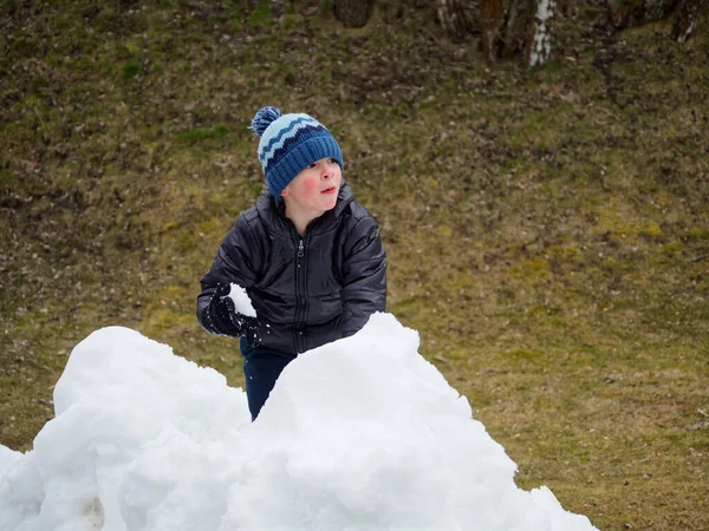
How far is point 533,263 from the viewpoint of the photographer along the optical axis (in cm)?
962

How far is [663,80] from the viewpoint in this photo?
11.8 m

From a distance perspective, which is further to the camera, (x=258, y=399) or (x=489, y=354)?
(x=489, y=354)

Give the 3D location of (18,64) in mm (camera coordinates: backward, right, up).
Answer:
(-12375, -5101, 3057)

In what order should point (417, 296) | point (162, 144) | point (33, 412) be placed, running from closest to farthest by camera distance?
point (33, 412), point (417, 296), point (162, 144)

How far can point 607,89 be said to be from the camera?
11.7 m

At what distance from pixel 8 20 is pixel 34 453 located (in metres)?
11.4

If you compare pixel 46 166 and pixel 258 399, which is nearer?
pixel 258 399

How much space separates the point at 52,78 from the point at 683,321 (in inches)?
369

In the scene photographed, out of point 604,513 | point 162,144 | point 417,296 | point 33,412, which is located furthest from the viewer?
point 162,144

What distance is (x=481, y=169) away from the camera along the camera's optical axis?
1083 cm

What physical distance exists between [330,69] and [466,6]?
250 cm

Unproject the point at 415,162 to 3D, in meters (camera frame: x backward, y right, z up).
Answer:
(-10.98, 0.82, 1.39)

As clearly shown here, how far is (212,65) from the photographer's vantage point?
40.4ft

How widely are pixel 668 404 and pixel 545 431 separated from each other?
1146mm

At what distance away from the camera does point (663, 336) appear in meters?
8.57

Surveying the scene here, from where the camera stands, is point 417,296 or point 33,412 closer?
point 33,412

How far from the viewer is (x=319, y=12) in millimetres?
13109

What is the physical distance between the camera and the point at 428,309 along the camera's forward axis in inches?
363

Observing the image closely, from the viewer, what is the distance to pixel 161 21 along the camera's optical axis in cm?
1294

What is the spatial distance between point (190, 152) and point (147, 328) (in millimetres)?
3105

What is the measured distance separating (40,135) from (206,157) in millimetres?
2425

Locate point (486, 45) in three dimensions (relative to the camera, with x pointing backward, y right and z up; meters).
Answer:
(-12.22, 1.97, 3.30)
